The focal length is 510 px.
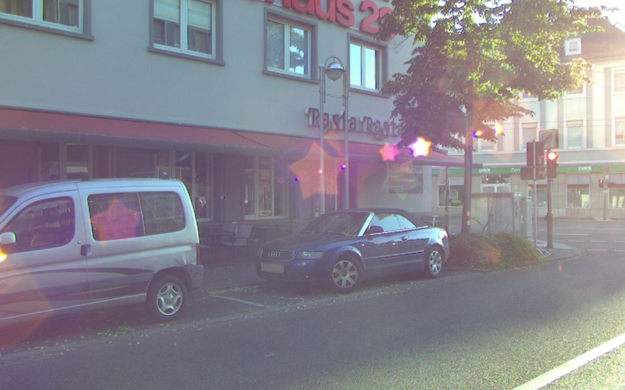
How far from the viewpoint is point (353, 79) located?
16516 millimetres

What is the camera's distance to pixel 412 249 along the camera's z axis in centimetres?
995

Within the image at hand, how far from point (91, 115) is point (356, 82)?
9.11 meters

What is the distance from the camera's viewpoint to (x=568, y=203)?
40638mm

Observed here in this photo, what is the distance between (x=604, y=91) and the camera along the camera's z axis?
1568 inches

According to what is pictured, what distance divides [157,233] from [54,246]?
1299mm

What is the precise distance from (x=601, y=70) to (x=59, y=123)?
1621 inches

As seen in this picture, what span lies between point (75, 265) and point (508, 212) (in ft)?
40.5

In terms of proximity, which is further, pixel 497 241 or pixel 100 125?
pixel 497 241

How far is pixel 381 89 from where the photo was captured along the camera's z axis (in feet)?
47.1

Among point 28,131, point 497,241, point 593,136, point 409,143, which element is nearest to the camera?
point 28,131

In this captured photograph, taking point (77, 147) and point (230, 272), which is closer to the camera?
point (230, 272)

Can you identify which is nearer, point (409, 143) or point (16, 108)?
point (16, 108)

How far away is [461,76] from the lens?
43.7ft

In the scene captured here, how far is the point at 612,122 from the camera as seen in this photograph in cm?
4003

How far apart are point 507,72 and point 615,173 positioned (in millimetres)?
32027

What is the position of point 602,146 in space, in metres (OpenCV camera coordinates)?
(20.78, -3.42, 39.88)

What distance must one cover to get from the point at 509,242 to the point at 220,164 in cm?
714

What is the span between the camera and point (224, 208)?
40.6ft

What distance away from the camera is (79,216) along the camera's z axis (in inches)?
212

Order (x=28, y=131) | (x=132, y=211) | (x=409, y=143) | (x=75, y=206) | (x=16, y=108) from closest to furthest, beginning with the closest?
(x=75, y=206) < (x=132, y=211) < (x=28, y=131) < (x=16, y=108) < (x=409, y=143)

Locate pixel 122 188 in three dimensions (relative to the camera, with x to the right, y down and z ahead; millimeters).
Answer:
(-2346, -77, 5981)

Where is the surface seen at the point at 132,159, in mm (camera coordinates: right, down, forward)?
(-3890, -730, 10543)
